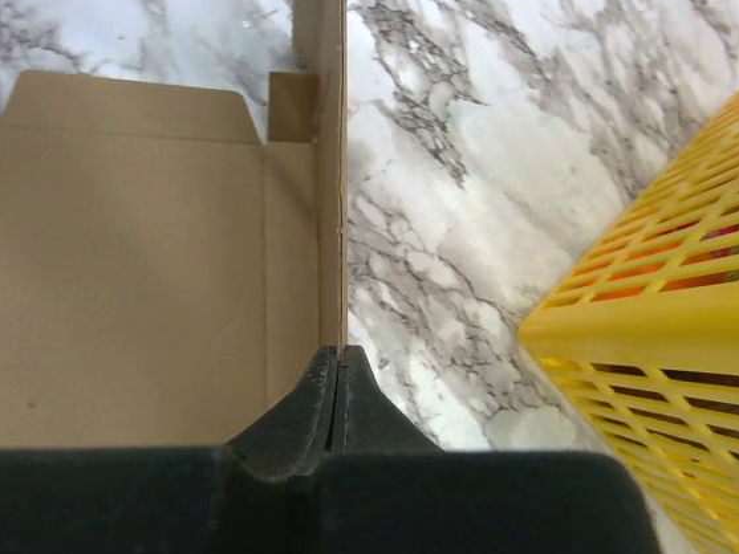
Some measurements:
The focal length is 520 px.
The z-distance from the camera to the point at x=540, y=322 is 29 cm.
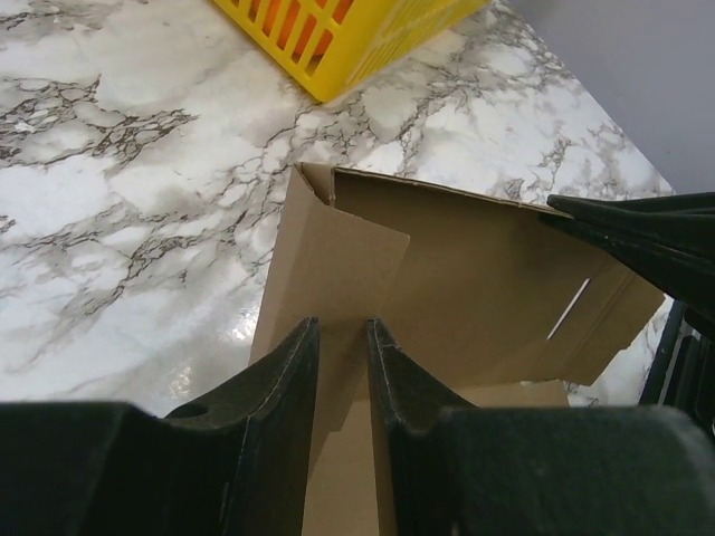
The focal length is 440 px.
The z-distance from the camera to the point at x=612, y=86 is 63 cm.
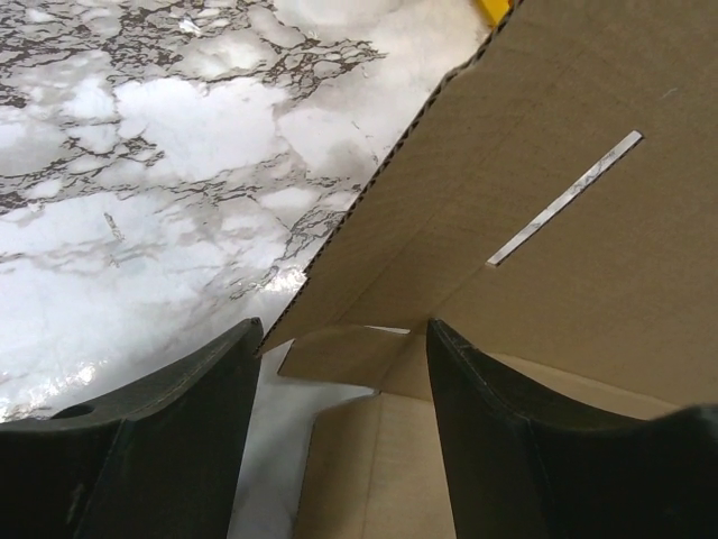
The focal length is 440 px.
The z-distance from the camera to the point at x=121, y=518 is 7 cm.
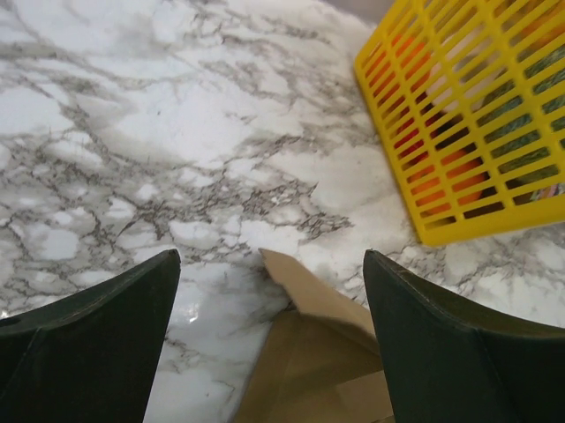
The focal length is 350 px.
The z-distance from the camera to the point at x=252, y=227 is 30 cm.
